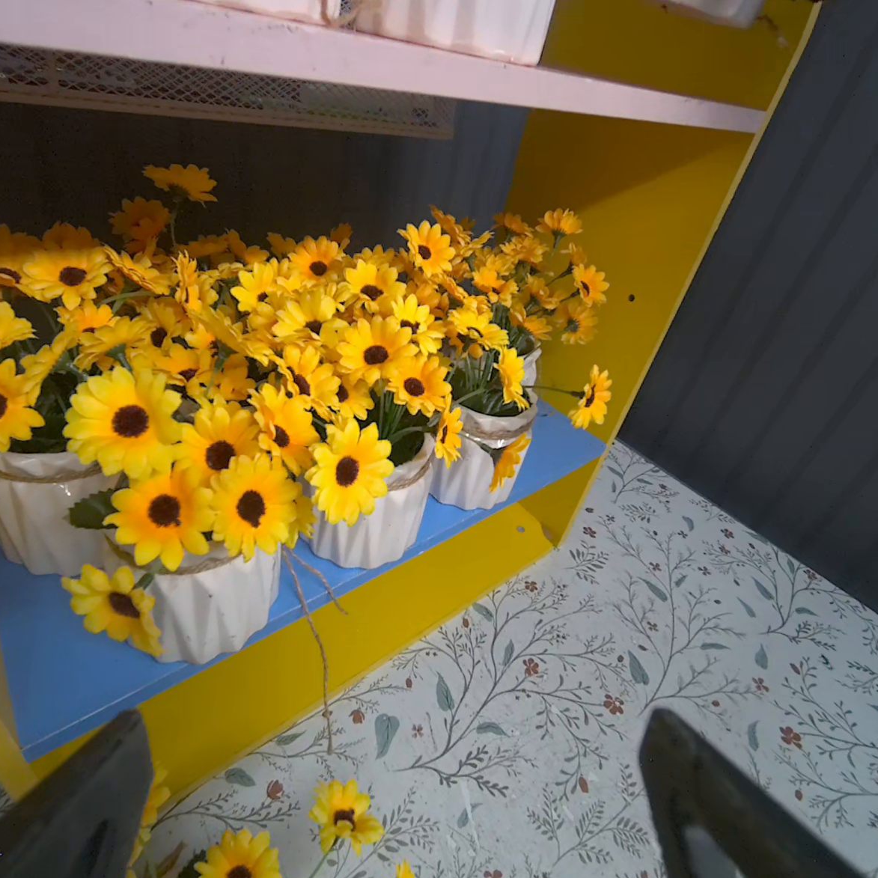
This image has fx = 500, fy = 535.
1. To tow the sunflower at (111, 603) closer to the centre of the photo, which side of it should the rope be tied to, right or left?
right
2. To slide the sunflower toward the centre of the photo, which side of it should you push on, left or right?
left
